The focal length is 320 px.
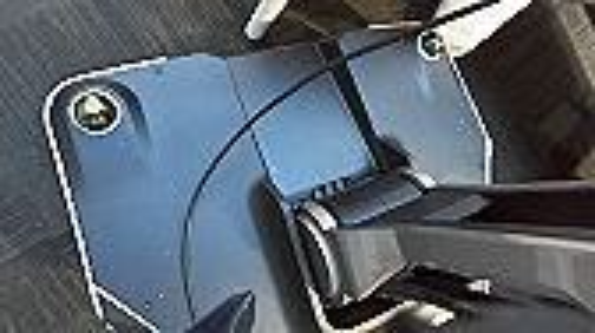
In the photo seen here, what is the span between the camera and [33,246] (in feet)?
1.793

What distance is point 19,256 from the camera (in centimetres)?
53.7

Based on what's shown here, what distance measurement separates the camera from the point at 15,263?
1.754 feet

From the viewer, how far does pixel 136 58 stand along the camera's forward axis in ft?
2.041

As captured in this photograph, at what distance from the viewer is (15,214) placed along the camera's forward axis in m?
0.539

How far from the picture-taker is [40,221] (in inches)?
21.72

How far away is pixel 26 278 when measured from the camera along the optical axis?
54.0 cm
